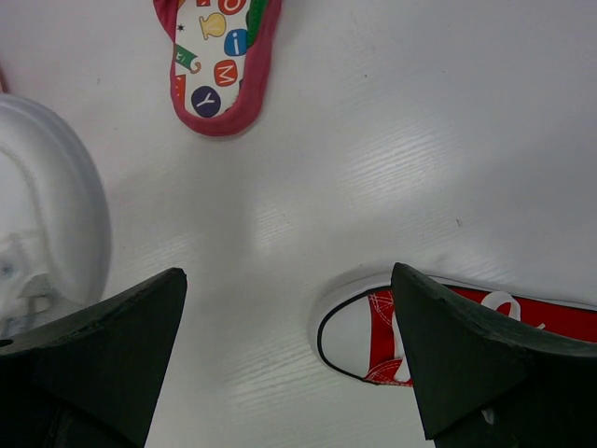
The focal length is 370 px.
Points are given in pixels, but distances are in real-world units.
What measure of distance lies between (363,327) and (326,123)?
176 millimetres

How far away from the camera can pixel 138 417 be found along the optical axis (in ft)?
0.349

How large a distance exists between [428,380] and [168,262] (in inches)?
11.71

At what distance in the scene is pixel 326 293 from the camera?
1.091 feet

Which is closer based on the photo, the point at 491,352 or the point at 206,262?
the point at 491,352

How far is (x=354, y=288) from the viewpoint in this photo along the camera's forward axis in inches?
11.85

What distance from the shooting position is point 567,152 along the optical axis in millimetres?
297

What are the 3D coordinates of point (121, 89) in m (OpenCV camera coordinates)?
(-0.174, -0.134, 0.356)

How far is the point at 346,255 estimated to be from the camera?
1.077ft

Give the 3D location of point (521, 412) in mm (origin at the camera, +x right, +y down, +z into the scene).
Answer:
(39, 32, 64)

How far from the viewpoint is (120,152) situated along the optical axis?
358 mm

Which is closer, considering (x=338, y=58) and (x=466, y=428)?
(x=466, y=428)

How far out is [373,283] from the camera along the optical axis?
29.8 cm

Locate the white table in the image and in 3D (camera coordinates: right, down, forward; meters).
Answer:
(400, 140), at (0.086, -0.074, 0.317)

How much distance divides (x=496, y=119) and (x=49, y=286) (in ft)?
1.091

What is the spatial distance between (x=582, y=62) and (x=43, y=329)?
387mm

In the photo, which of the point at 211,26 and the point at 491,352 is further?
the point at 211,26

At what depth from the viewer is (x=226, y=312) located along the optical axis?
0.348 m
